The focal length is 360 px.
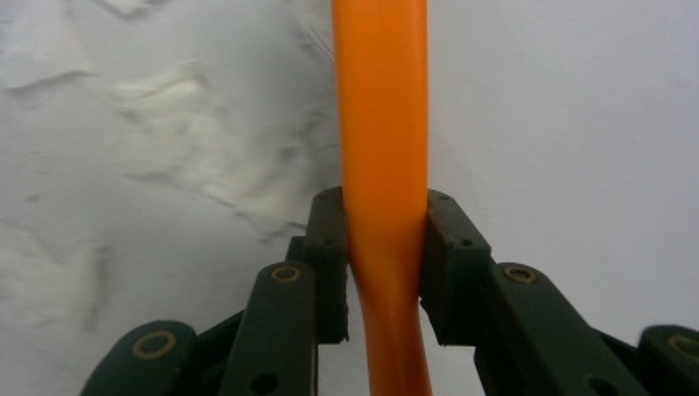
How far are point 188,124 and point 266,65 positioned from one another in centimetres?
4.3

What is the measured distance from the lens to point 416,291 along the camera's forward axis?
0.307 ft

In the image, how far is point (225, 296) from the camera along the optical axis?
0.478 ft

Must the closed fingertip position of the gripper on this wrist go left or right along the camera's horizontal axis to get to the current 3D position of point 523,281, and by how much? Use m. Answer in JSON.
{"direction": "right", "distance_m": 0.025}

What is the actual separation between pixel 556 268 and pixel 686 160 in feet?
0.306

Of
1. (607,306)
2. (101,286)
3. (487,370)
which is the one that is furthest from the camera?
(607,306)

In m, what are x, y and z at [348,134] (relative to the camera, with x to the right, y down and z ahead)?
(0.000, -0.015, 0.085)

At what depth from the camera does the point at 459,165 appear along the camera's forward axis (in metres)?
0.166

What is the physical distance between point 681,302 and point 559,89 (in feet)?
0.390

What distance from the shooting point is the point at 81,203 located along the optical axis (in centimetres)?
14.3

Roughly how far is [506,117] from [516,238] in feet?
0.189

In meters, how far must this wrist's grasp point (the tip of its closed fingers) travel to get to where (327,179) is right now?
0.049

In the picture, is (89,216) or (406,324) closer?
(406,324)

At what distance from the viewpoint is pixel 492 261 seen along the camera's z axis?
0.076 metres

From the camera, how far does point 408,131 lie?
0.083 m

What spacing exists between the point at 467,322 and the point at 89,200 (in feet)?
0.485

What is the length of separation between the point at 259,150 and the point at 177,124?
0.035 meters

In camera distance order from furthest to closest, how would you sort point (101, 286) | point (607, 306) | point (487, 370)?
1. point (607, 306)
2. point (101, 286)
3. point (487, 370)

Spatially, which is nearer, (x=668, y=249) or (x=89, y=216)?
(x=89, y=216)

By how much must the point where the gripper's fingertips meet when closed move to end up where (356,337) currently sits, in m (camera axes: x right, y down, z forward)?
(-0.005, 0.049, 0.036)

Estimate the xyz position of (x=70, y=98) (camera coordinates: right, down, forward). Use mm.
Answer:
(-115, -42, 146)

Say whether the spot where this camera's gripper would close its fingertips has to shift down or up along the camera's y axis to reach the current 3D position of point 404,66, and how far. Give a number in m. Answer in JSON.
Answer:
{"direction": "up", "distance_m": 0.038}

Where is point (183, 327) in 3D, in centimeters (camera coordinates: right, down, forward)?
(-2.8, 2.2, 6.2)

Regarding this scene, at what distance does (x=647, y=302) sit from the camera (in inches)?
6.70

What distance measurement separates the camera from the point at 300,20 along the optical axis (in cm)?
16.2

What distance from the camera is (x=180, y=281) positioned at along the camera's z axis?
0.472 feet
